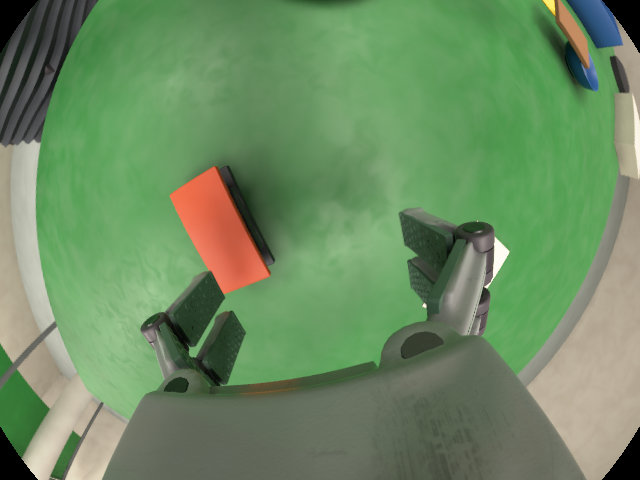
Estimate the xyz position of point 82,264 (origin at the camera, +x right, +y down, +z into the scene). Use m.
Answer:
(-0.366, 0.038, 0.202)

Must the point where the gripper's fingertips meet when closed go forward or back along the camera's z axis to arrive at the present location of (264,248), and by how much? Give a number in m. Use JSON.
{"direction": "forward", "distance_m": 0.073}

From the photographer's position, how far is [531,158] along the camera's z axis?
0.186 meters

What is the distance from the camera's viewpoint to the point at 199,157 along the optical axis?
0.176 m

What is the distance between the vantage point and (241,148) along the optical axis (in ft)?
0.579

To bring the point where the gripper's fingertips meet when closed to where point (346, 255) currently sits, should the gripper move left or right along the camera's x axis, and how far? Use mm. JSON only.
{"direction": "right", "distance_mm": 29}

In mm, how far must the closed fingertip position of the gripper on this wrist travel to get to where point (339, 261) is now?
92

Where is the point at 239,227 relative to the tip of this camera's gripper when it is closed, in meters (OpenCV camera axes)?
(-0.059, -0.034, 0.039)

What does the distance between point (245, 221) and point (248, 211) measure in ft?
0.047

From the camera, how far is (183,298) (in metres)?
0.093

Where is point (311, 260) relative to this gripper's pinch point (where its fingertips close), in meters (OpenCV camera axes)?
(-0.004, -0.004, 0.088)

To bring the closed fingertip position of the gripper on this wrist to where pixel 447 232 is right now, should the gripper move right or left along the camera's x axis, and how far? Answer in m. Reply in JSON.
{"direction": "right", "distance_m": 0.052}

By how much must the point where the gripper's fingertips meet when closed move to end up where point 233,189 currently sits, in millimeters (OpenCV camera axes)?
(-69, -66, 47)

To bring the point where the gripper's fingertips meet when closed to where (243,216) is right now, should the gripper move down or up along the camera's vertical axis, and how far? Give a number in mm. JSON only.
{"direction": "up", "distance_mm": 43}

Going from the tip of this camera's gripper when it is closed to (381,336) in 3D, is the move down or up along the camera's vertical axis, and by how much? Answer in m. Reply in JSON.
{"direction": "down", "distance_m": 0.096}

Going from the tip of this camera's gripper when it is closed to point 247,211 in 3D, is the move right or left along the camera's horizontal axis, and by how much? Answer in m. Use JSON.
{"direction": "left", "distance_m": 0.060}

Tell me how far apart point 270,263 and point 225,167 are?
97mm

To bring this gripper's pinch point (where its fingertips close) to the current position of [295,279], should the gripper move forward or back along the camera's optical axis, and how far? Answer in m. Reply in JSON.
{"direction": "forward", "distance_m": 0.093}

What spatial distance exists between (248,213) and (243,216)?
0.040 feet

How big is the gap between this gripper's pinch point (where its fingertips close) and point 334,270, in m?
0.094
